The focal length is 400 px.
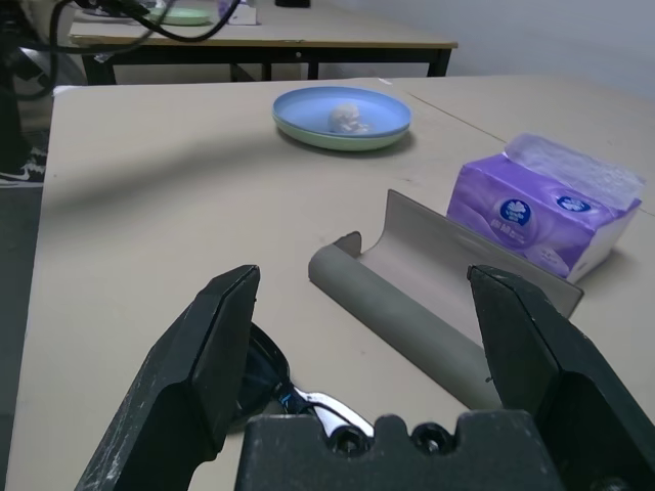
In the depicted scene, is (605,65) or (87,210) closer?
(87,210)

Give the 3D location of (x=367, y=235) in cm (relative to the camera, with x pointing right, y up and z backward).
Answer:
(3.9, 0.8, -35.9)

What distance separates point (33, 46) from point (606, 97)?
111.5 cm

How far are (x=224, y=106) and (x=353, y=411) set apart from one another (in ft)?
1.678

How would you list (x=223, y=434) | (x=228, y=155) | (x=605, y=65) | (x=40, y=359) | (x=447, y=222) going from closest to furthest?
1. (x=223, y=434)
2. (x=40, y=359)
3. (x=447, y=222)
4. (x=228, y=155)
5. (x=605, y=65)

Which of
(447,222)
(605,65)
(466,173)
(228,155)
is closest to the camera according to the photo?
(447,222)

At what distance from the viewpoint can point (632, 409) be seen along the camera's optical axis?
68 millimetres

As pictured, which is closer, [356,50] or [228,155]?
[228,155]

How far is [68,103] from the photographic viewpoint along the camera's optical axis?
54.9 centimetres

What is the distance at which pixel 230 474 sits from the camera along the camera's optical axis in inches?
7.17

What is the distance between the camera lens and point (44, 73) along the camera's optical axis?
0.321 metres

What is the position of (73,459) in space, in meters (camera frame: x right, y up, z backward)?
(-0.113, -0.097, -0.180)

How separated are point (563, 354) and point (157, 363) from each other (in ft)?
0.266

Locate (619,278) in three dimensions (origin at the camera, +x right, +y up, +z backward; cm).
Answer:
(25.4, -2.9, -34.3)

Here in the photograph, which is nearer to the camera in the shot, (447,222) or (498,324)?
(498,324)

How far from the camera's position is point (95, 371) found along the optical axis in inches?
8.54

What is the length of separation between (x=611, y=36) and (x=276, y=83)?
100.4 cm

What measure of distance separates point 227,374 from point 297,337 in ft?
0.527

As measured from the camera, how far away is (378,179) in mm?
453

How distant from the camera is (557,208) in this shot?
0.304 m

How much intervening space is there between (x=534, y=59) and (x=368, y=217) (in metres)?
1.315

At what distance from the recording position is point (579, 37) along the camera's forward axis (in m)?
1.201

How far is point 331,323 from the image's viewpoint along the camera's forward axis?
26.7 centimetres
